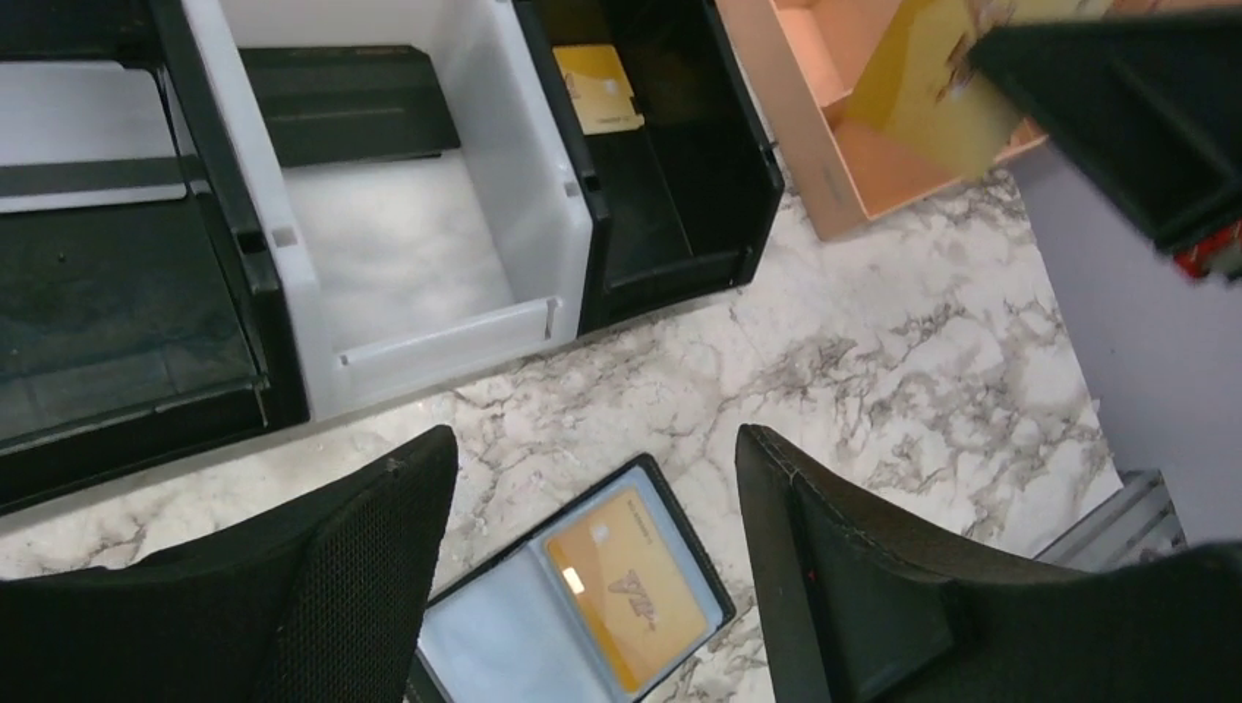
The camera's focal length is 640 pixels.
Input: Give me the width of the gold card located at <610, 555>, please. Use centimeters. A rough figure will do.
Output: 6 centimeters
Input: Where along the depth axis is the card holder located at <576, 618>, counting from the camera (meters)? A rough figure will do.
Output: 0.30 meters
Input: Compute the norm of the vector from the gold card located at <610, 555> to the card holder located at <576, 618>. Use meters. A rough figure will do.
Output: 0.03 meters
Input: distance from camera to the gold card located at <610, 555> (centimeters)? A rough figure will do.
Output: 32 centimeters
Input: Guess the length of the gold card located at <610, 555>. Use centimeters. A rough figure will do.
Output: 9 centimeters
